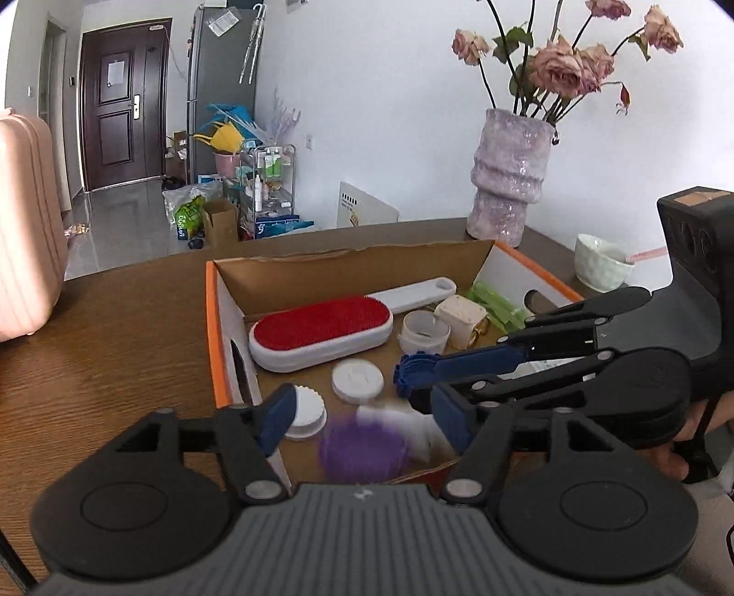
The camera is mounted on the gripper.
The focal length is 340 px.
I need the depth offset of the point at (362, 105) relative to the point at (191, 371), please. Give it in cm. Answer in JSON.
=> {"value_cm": 98}
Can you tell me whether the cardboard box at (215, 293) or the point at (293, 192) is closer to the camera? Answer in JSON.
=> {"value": "cardboard box at (215, 293)"}
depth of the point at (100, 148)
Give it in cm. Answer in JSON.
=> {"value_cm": 297}
